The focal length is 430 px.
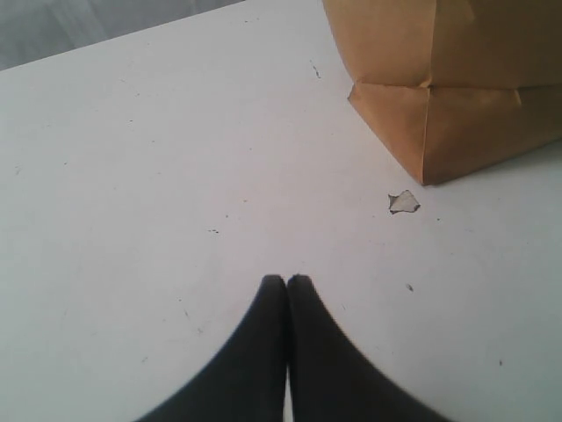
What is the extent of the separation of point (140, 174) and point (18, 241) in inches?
4.39

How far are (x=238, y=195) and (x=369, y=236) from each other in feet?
0.369

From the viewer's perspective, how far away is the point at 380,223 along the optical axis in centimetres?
29.3

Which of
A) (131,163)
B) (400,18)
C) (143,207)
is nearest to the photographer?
(400,18)

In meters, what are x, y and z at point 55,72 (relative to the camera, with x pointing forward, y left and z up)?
(0.614, 0.315, 0.167)

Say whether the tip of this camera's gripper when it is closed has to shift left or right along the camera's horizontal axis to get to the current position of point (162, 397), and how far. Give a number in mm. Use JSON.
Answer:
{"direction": "left", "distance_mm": 66}

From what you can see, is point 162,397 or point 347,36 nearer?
point 162,397

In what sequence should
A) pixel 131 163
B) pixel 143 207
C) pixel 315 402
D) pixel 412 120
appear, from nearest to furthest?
pixel 315 402 → pixel 412 120 → pixel 143 207 → pixel 131 163

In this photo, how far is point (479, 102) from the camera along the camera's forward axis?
26.2 cm

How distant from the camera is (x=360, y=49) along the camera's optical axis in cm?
29.6

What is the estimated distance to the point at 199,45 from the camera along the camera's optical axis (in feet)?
1.873

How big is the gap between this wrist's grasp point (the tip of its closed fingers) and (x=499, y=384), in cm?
14.7

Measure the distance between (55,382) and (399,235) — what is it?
23.0 cm

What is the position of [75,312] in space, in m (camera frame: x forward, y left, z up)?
(0.296, 0.139, -0.082)

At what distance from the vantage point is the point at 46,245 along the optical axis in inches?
13.92

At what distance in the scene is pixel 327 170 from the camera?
0.343 metres

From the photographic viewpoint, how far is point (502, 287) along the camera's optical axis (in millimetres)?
242

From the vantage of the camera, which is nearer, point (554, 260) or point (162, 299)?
point (554, 260)

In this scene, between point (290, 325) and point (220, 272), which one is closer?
point (290, 325)

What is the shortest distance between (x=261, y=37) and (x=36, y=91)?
309 millimetres

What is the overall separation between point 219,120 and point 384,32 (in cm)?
21.6

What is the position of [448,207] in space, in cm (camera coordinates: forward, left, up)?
(29.0, -11.3, -1.1)

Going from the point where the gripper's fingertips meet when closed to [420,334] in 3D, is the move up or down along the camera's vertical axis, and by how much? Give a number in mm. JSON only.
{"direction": "down", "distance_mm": 44}

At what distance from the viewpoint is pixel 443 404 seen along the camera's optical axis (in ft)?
0.674

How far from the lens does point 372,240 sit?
11.18 inches

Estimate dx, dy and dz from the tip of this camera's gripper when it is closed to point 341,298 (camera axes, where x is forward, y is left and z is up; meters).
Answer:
(0.139, -0.035, -0.032)

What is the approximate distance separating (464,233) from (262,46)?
13.97 inches
